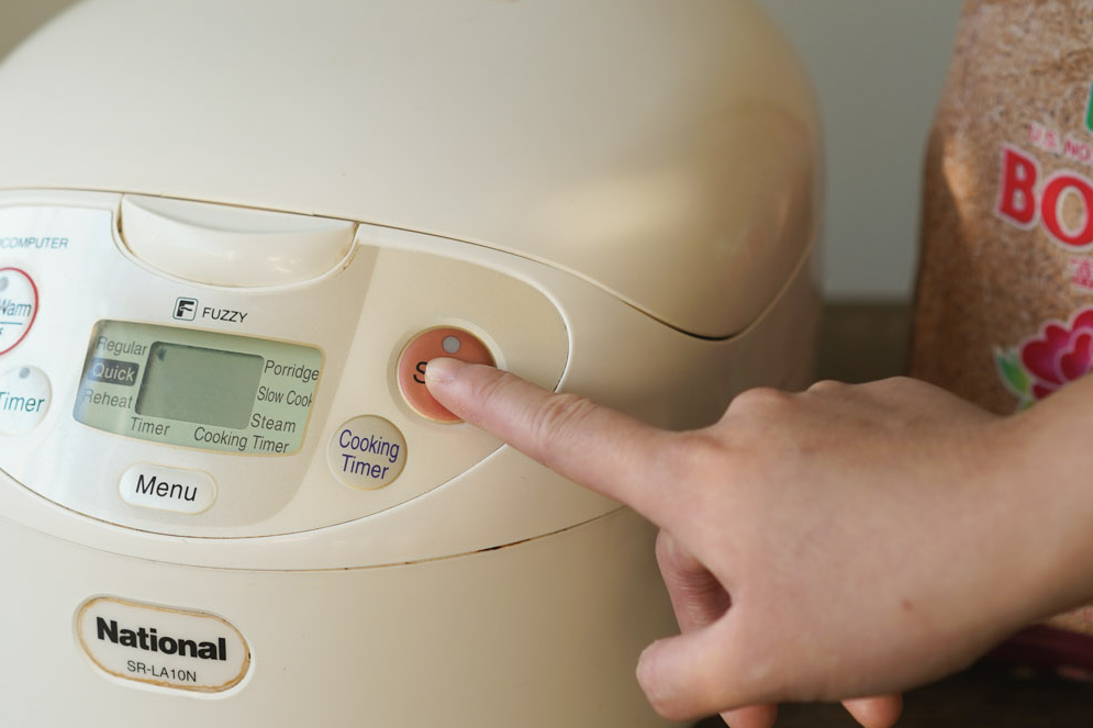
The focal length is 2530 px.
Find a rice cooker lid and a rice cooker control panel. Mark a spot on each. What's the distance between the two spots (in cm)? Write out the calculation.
Rice cooker lid: at (435, 101), depth ≈ 69.5 cm
Rice cooker control panel: at (218, 365), depth ≈ 66.7 cm
Gap across the image ≈ 9.2 cm
Depth gap = 69.5 - 66.7 = 2.8 cm
Straight-line distance = √(gap across the image² + depth gap²) = √(9.2² + 2.8²) = 9.6 cm
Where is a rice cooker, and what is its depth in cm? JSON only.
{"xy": [279, 393], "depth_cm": 66.3}
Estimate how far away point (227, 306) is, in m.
0.667
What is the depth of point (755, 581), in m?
0.589
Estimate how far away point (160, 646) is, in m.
0.668
